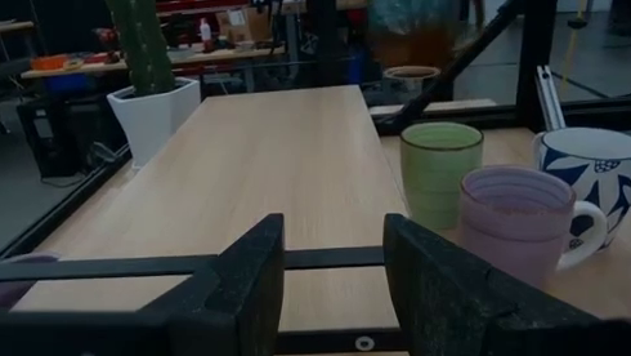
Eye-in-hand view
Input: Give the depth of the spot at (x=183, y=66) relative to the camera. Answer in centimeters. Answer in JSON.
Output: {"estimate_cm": 296.6}
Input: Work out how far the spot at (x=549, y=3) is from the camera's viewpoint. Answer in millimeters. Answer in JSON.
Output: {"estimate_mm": 670}
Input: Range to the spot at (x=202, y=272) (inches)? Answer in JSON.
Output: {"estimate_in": 2.9}
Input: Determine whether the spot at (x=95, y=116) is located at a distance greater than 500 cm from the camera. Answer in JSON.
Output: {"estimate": false}
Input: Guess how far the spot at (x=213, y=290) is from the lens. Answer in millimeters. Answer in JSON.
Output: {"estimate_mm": 66}
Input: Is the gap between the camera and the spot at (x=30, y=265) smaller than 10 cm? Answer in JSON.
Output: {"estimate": false}
